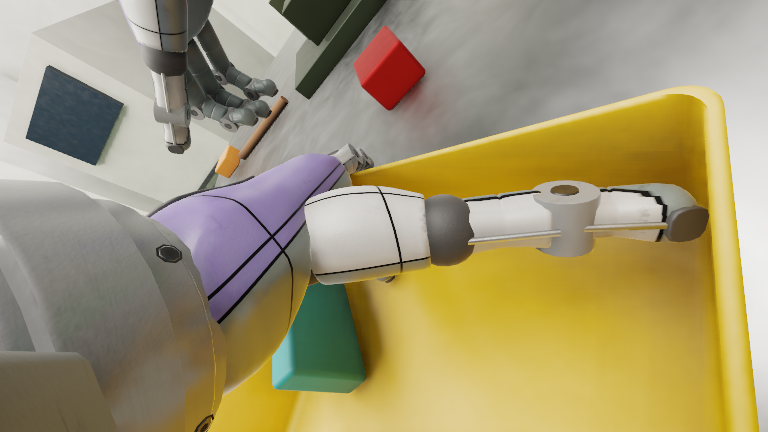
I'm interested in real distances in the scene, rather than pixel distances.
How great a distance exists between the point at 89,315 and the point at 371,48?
0.299 metres

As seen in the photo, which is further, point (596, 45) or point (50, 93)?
point (50, 93)

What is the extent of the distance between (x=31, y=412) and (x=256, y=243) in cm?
5.0

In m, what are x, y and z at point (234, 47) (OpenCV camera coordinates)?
(-2.120, -2.389, 4.132)

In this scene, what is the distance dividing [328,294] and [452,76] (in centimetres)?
19.3

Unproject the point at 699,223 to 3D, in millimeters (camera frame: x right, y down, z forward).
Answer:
(76, 2, 70)

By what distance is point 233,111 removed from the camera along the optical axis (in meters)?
0.230

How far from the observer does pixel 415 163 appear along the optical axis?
0.412 ft

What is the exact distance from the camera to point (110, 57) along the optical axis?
2.914 metres

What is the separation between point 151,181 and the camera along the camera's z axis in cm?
357.3

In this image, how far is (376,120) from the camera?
0.979 feet

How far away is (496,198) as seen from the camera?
0.284 feet

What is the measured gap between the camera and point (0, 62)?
374.6cm

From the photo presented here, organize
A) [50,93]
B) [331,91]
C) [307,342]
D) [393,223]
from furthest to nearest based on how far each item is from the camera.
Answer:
1. [50,93]
2. [331,91]
3. [307,342]
4. [393,223]

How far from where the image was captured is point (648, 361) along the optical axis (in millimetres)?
91

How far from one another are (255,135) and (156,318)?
693 millimetres

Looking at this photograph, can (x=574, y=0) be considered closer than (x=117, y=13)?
Yes

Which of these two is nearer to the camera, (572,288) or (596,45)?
(572,288)

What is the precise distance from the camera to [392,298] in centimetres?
17.8

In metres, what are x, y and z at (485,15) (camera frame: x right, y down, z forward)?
(0.083, -0.164, 0.238)

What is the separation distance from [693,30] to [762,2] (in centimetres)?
1.8

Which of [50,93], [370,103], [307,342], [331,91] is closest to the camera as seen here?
[307,342]

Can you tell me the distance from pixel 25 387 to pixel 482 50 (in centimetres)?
26.4
